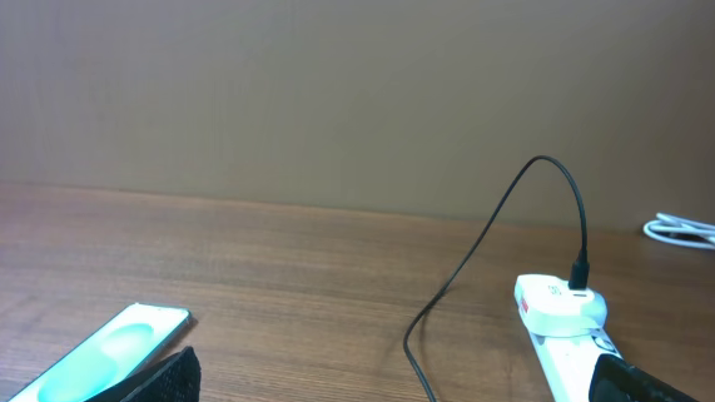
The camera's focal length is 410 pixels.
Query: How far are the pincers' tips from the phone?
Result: Approximately 356 mm.
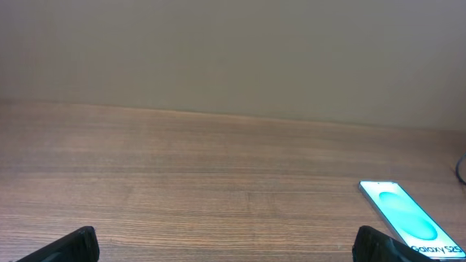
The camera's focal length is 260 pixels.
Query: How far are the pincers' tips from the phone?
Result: Approximately 365 mm.
